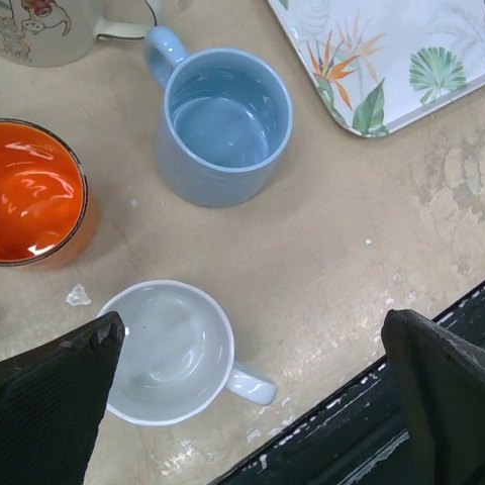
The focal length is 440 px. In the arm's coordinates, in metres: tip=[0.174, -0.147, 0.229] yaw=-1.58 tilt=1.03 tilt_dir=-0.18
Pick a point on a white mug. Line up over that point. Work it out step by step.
White mug: at (176, 369)
Going straight down, the gripper lands at: (208, 322)
Offset right in the picture ≈ -0.019 m
Offset up in the picture ≈ -0.036 m
Picture right, in the arm's axes = (cos(yaw), sin(yaw)) = (cos(-1.58), sin(-1.58)) = (-0.009, -1.000)
Picture up, in the arm's axes = (-sin(yaw), cos(yaw)) = (1.000, -0.009)
Move = offset right × picture right + offset up × picture up = -0.019 × (-0.009, -1.000) + (-0.036) × (1.000, -0.009) = (-0.036, 0.019) m
Target = tip + move = (0.174, -0.147) + (-0.036, 0.019) = (0.138, -0.128) m
Distance to move = √((-0.036)² + 0.019²) = 0.041 m
Lined up before the move (within 0.02 m)? 0.041 ≥ 0.02, so no
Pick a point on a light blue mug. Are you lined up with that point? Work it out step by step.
Light blue mug: at (226, 116)
Going straight down, the gripper lands at: (208, 322)
Offset right in the picture ≈ 0.013 m
Offset up in the picture ≈ 0.176 m
Picture right, in the arm's axes = (cos(yaw), sin(yaw)) = (cos(-1.58), sin(-1.58)) = (-0.009, -1.000)
Picture up, in the arm's axes = (-sin(yaw), cos(yaw)) = (1.000, -0.009)
Move = offset right × picture right + offset up × picture up = 0.013 × (-0.009, -1.000) + 0.176 × (1.000, -0.009) = (0.176, -0.015) m
Target = tip + move = (0.174, -0.147) + (0.176, -0.015) = (0.350, -0.162) m
Distance to move = √(0.176² + (-0.015)²) = 0.177 m
Lined up (within 0.02 m)? 0.177 ≥ 0.02, so no
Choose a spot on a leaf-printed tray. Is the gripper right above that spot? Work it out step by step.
Leaf-printed tray: at (396, 55)
Going straight down, the gripper lands at: (208, 322)
Offset right in the picture ≈ 0.185 m
Offset up in the picture ≈ 0.269 m
Picture right, in the arm's axes = (cos(yaw), sin(yaw)) = (cos(-1.58), sin(-1.58)) = (-0.009, -1.000)
Picture up, in the arm's axes = (-sin(yaw), cos(yaw)) = (1.000, -0.009)
Move = offset right × picture right + offset up × picture up = 0.185 × (-0.009, -1.000) + 0.269 × (1.000, -0.009) = (0.267, -0.187) m
Target = tip + move = (0.174, -0.147) + (0.267, -0.187) = (0.441, -0.334) m
Distance to move = √(0.267² + (-0.187)²) = 0.326 m
Lined up (within 0.02 m)? 0.326 ≥ 0.02, so no
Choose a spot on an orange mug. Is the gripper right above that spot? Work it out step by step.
Orange mug: at (6, 204)
Going straight down, the gripper lands at: (208, 322)
Offset right in the picture ≈ -0.147 m
Offset up in the picture ≈ 0.085 m
Picture right, in the arm's axes = (cos(yaw), sin(yaw)) = (cos(-1.58), sin(-1.58)) = (-0.009, -1.000)
Picture up, in the arm's axes = (-sin(yaw), cos(yaw)) = (1.000, -0.009)
Move = offset right × picture right + offset up × picture up = -0.147 × (-0.009, -1.000) + 0.085 × (1.000, -0.009) = (0.086, 0.146) m
Target = tip + move = (0.174, -0.147) + (0.086, 0.146) = (0.260, -0.001) m
Distance to move = √(0.086² + 0.146²) = 0.169 m
Lined up (within 0.02 m)? 0.169 ≥ 0.02, so no
